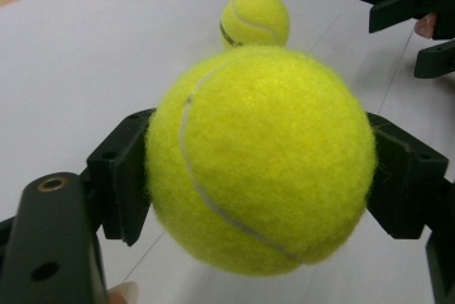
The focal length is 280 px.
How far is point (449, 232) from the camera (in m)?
0.07
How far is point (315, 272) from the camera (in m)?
0.17
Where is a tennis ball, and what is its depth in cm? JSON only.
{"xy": [254, 19], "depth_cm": 23.3}
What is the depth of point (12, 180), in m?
0.18
